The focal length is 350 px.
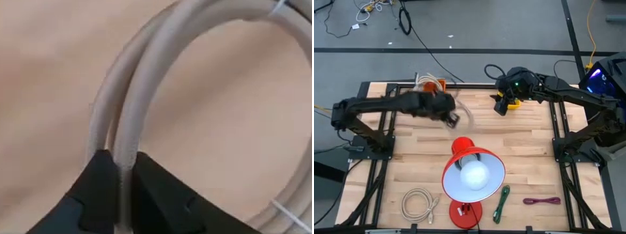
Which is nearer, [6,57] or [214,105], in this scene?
[6,57]

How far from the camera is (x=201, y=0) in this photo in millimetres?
101

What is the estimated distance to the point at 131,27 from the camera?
1.060 ft

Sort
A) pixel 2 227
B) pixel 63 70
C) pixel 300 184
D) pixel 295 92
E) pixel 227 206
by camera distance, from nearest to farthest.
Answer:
pixel 300 184, pixel 2 227, pixel 63 70, pixel 227 206, pixel 295 92

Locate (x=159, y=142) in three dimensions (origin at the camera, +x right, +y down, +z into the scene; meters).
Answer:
(0.002, 0.023, 0.315)

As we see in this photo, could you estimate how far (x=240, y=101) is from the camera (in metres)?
0.34

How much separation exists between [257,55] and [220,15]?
0.26 metres

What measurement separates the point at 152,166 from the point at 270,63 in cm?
29.1

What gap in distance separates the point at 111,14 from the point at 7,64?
0.349ft

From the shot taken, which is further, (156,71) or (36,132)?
(36,132)

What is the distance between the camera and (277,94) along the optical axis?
354 mm

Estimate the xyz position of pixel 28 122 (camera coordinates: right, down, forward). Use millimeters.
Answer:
(-110, 5, 285)

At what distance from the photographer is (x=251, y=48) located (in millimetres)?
353

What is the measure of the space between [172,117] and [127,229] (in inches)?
9.00

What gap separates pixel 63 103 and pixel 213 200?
0.16m

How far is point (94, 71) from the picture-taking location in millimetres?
308

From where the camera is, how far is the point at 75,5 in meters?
0.31

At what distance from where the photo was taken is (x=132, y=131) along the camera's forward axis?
97 mm

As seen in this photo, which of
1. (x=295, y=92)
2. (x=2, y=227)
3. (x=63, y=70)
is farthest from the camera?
(x=295, y=92)

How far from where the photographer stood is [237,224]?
68 mm

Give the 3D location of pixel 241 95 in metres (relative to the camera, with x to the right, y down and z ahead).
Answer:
(0.077, -0.020, 0.343)

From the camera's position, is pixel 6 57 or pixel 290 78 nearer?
pixel 6 57
